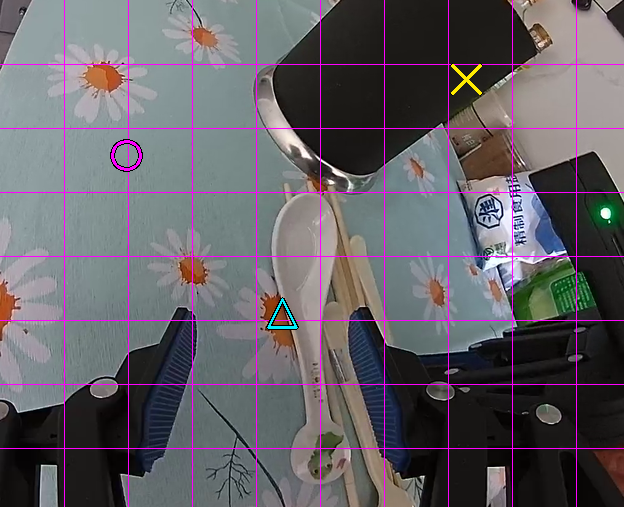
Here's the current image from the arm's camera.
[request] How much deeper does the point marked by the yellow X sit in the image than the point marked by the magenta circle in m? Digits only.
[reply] 0.026
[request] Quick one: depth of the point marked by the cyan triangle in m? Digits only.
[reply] 0.187
